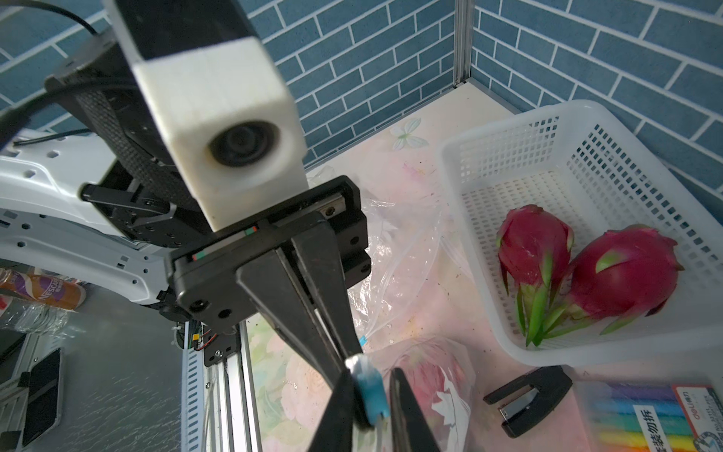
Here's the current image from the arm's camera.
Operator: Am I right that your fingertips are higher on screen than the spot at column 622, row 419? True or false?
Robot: true
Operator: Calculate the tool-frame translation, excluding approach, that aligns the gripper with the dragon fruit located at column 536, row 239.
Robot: right: 0.225 m / down: 0.068 m
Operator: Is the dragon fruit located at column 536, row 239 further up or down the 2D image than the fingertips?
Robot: up
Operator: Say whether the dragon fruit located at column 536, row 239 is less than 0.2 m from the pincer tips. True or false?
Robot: false
